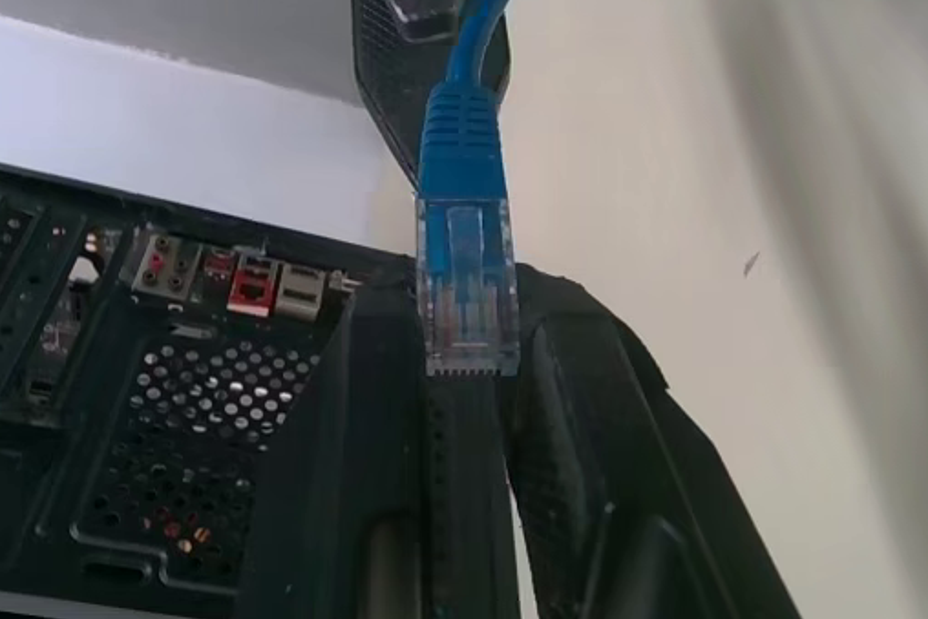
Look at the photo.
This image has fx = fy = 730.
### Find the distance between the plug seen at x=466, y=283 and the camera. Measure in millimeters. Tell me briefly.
The camera is separated from the plug seen at x=466, y=283 by 81 mm.

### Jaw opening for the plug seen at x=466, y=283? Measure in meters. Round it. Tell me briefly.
The real-world width of the plug seen at x=466, y=283 is close to 0.01 m.

